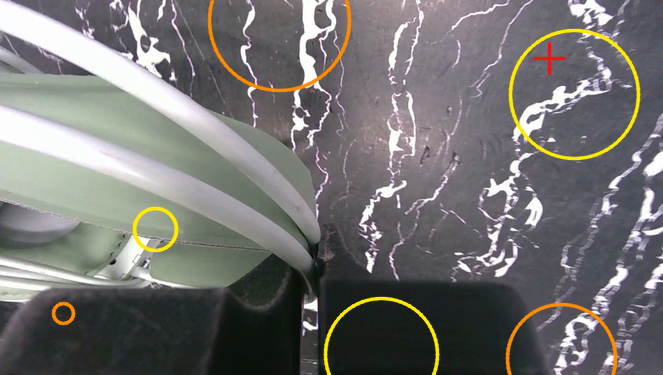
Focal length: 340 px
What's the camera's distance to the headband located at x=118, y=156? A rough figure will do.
0.09 m.
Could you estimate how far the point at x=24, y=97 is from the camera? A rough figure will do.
That's 0.09 m.
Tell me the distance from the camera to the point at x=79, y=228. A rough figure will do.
Maybe 0.19 m.
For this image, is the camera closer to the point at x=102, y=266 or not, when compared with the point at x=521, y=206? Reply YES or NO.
YES
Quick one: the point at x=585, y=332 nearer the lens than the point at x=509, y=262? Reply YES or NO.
NO
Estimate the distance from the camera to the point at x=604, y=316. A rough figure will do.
Around 0.32 m.
